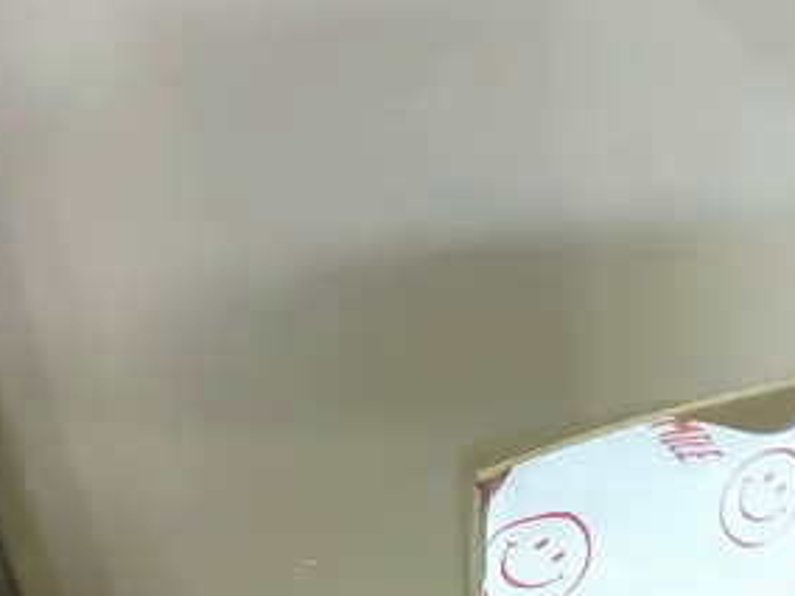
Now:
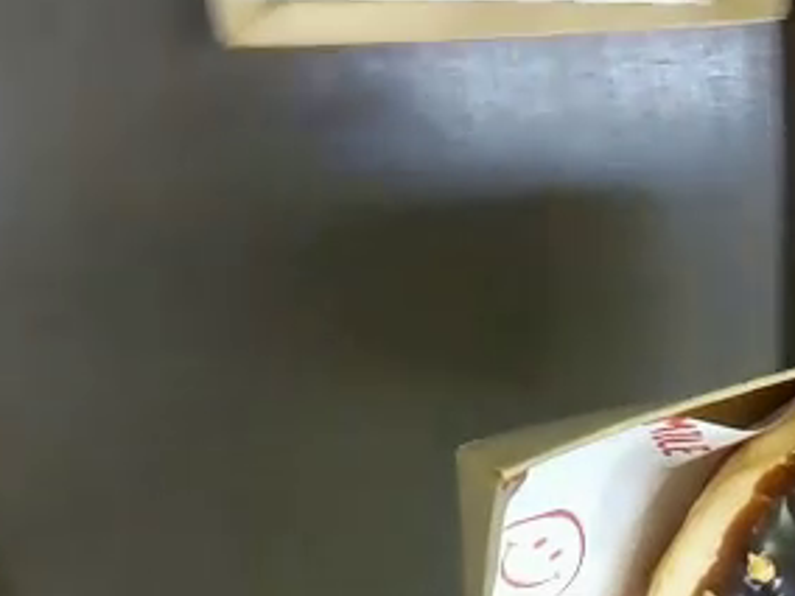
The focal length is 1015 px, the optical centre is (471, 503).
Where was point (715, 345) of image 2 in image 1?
out of view
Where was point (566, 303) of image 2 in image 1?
out of view
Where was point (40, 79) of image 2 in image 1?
out of view
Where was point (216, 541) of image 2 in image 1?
out of view
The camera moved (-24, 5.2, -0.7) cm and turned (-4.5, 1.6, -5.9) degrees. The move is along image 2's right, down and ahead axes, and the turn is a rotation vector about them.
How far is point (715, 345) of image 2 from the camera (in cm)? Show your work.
Same point in image 1: out of view, so can't triangulate
Depth by eye ≈ 28.8 cm
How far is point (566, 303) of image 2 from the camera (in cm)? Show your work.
Same point in image 1: out of view, so can't triangulate
Depth by eye ≈ 27.8 cm
